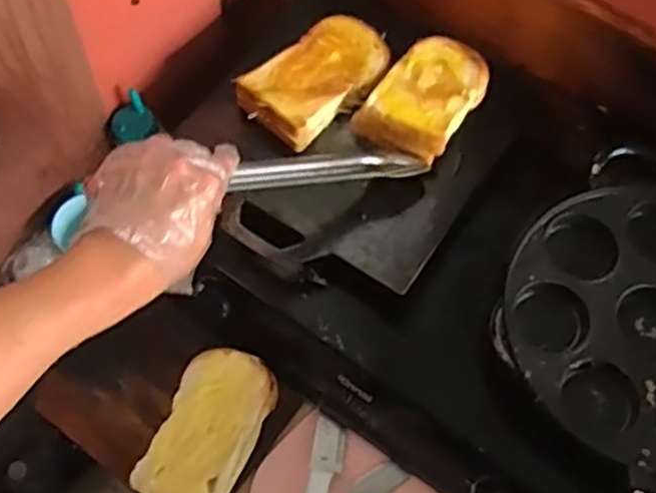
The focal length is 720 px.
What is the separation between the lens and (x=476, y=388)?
0.741m

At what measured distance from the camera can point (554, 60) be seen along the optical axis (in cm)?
76.7

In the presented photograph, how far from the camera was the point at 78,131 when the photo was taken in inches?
30.14

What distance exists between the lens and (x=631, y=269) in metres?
0.676

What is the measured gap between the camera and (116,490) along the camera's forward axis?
119.1cm

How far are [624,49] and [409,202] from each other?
0.886ft

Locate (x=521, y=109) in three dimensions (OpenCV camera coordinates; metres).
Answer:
(0.208, -0.147, 0.772)

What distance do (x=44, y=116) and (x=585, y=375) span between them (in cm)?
57.3

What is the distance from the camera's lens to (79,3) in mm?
676

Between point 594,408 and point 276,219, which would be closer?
point 594,408

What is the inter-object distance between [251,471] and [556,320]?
0.342 meters

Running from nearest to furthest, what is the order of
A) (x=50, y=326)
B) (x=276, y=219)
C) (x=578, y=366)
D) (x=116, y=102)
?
(x=50, y=326), (x=578, y=366), (x=276, y=219), (x=116, y=102)

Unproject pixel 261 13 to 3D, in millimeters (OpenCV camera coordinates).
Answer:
(-87, -306, 954)

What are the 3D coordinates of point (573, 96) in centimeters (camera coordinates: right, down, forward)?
(26.5, -16.2, 77.6)

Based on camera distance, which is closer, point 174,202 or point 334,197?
point 174,202

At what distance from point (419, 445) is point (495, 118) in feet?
1.160

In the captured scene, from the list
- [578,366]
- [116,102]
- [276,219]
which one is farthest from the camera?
[116,102]

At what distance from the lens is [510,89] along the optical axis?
0.779 meters

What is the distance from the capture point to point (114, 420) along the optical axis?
0.740 metres

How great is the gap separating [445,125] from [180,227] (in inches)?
13.22

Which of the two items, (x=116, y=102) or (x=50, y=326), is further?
(x=116, y=102)

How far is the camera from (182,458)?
693 millimetres

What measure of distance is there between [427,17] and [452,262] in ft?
1.003
